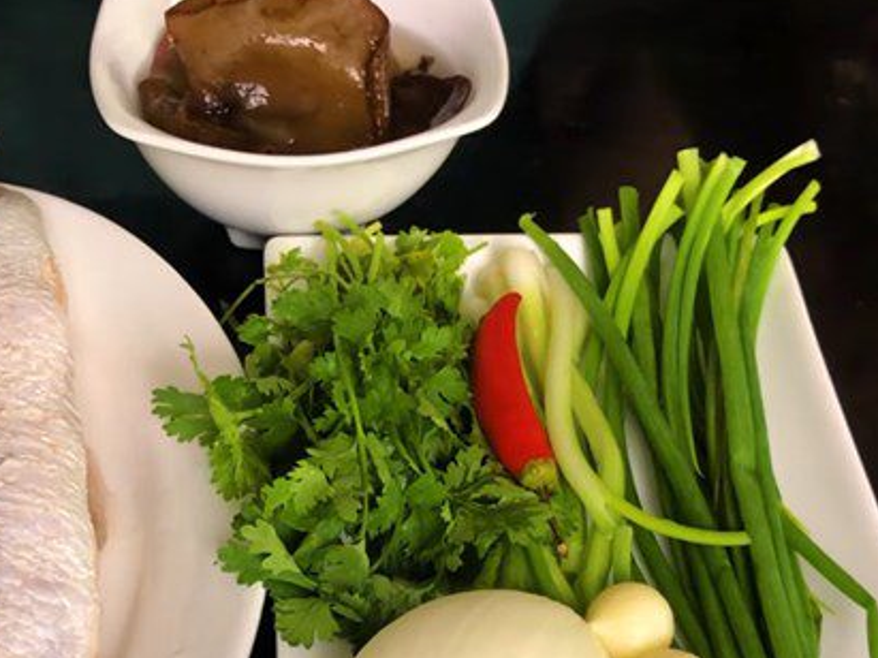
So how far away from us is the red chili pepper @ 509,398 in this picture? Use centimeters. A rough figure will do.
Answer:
50 cm, roughly.
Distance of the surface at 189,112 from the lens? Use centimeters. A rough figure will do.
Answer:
Approximately 57 cm.
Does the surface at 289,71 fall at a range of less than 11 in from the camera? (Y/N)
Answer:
N
